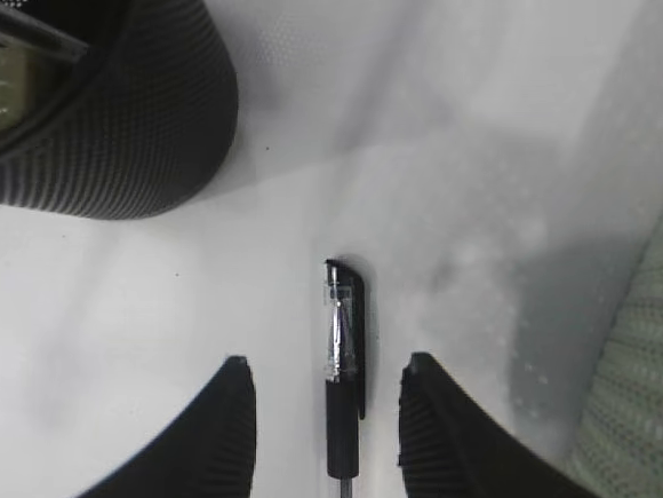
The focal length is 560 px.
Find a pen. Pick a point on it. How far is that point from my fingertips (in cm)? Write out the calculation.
Where the fingertips would meet: at (324, 371), depth ≈ 12.1 cm
Pen: at (344, 285), depth ≈ 18.0 cm
Ahead = object depth - fingertip depth = 18.0 - 12.1 = 5.9 cm
Right of the fingertips ≈ 0.6 cm
Down from the fingertips ≈ -1.5 cm
Total distance = √(ahead² + right² + down²) = √(5.9² + 0.6² + (-1.5)²) = 6.1 cm
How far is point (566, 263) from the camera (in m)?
0.185
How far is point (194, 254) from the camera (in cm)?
18.6
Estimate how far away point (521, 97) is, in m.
0.186
